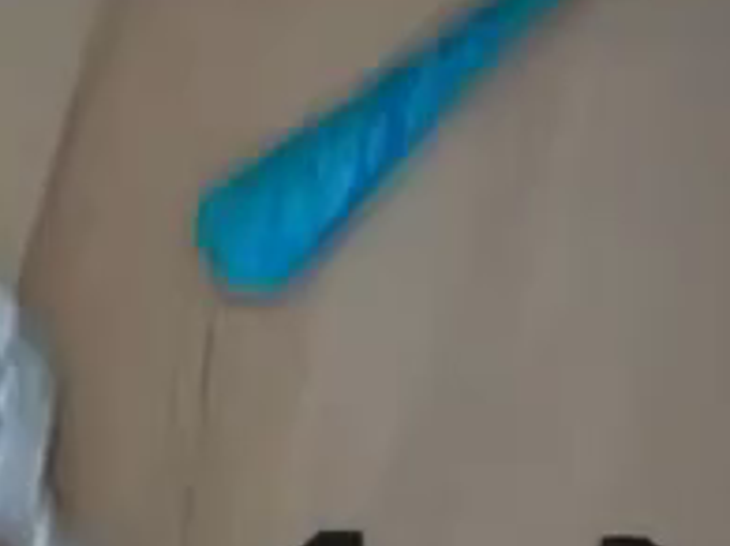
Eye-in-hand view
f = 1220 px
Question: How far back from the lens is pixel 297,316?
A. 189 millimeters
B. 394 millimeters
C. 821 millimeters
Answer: A

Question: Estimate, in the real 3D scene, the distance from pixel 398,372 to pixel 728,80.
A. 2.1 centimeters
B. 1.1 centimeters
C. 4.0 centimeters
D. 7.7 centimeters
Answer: D

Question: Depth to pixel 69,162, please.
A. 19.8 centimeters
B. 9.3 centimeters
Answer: A

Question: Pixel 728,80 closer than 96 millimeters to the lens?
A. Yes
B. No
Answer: B

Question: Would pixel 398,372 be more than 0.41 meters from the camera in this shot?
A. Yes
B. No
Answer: B

